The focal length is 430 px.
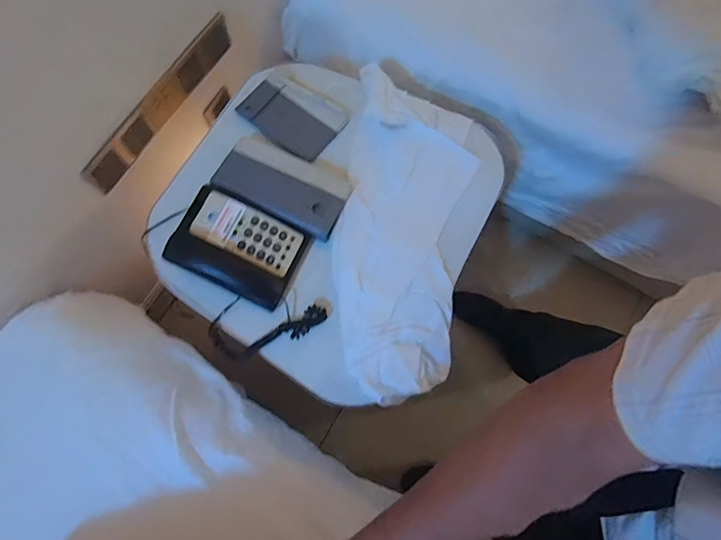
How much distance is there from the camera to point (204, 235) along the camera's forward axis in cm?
70.8

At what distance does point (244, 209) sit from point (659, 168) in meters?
0.863

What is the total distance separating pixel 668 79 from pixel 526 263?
0.602 meters

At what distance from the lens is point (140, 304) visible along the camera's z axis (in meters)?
1.047

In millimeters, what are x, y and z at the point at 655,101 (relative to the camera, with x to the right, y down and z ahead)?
(599, -347, 949)

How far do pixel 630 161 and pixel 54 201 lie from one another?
47.29 inches

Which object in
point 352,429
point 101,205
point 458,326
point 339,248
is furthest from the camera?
point 458,326

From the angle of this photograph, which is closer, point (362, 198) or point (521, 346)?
point (362, 198)

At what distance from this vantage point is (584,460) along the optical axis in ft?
1.159

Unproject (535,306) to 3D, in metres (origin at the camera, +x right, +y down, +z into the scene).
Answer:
(0.523, 0.109, 1.366)

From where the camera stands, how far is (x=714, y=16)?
95.6cm

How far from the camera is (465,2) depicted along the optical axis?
104.6 cm

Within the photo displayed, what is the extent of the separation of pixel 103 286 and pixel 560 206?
1.131m

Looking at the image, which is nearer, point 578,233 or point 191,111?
point 191,111

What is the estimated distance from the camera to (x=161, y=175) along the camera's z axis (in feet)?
3.203

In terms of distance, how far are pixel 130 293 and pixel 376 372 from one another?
689 mm

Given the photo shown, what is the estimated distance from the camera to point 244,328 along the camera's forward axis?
72.0cm

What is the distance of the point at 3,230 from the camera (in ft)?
2.468

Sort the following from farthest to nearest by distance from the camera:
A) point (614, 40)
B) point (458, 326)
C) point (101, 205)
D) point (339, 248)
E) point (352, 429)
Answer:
1. point (458, 326)
2. point (352, 429)
3. point (614, 40)
4. point (101, 205)
5. point (339, 248)

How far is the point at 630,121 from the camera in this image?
95.9 cm

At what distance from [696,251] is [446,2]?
83.8 cm

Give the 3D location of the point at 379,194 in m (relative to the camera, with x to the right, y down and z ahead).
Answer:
(0.032, -0.138, 0.796)

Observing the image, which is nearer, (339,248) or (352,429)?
(339,248)
